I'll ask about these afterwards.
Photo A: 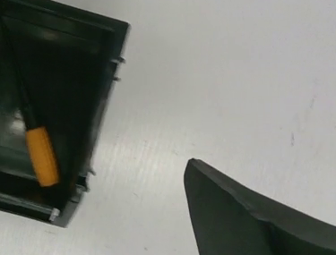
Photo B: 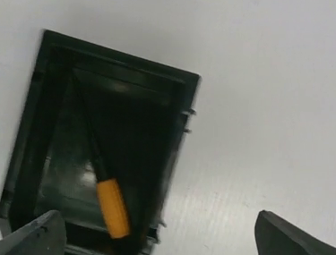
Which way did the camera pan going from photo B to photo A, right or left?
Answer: right
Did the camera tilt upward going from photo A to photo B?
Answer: yes
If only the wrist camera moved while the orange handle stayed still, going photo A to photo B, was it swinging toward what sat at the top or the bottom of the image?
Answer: the top
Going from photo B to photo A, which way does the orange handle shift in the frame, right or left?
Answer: left
